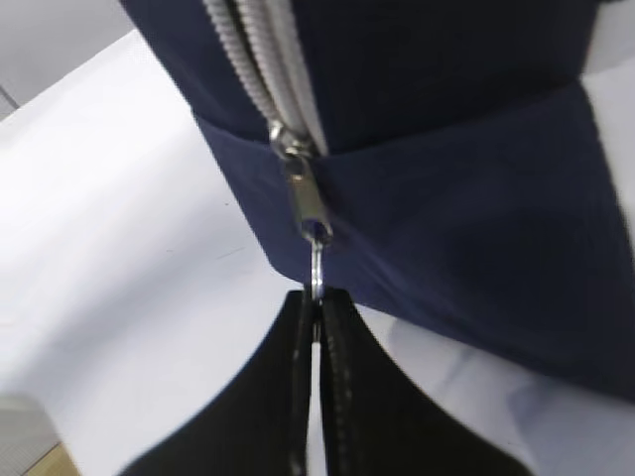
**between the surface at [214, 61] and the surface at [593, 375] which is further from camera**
surface at [593, 375]

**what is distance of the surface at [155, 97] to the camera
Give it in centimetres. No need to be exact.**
44

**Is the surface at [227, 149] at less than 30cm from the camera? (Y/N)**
Y

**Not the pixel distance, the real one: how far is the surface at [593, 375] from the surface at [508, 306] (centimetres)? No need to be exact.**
3

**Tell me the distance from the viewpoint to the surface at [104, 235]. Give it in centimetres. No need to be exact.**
30

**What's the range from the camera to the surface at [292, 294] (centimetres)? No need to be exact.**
11

